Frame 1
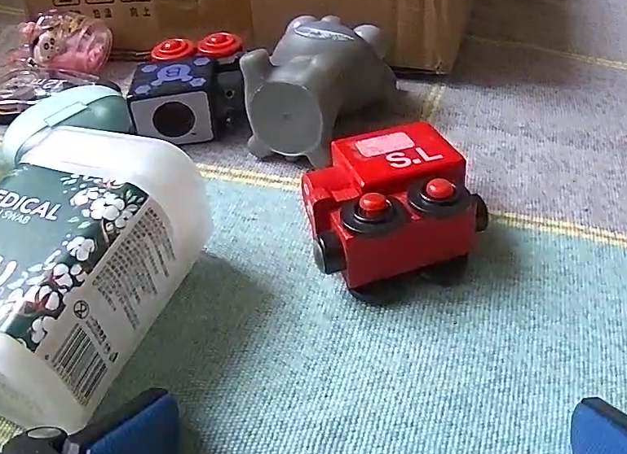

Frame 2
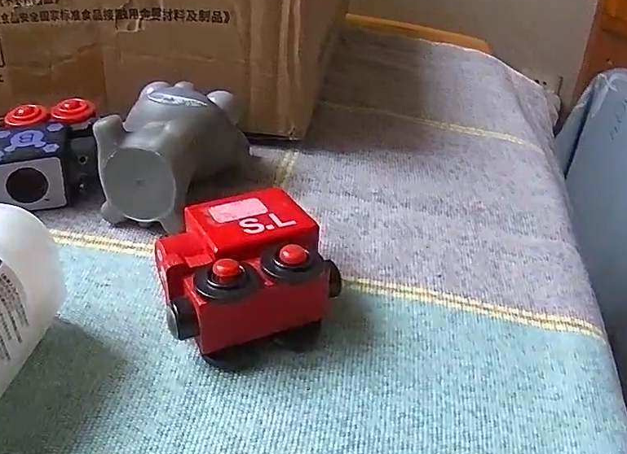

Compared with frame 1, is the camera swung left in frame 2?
No
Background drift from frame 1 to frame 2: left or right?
Left
